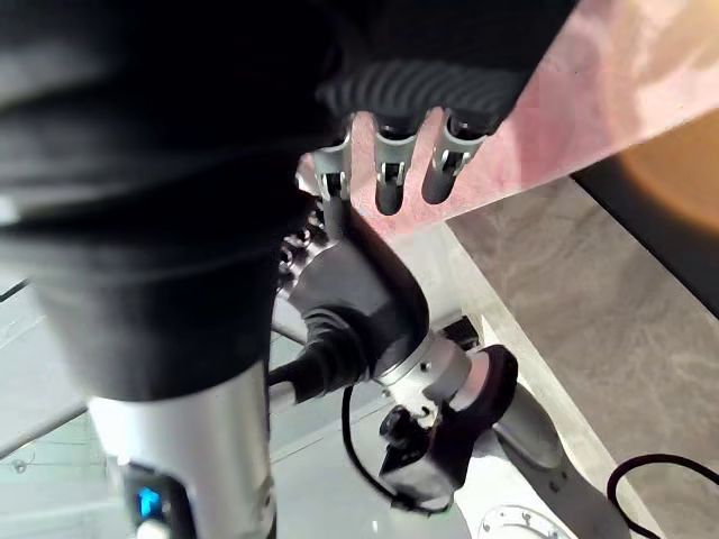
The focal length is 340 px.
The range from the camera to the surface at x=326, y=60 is 1.8 inches.
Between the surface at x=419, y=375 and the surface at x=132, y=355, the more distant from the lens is the surface at x=419, y=375.
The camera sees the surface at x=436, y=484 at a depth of 8.9 inches.
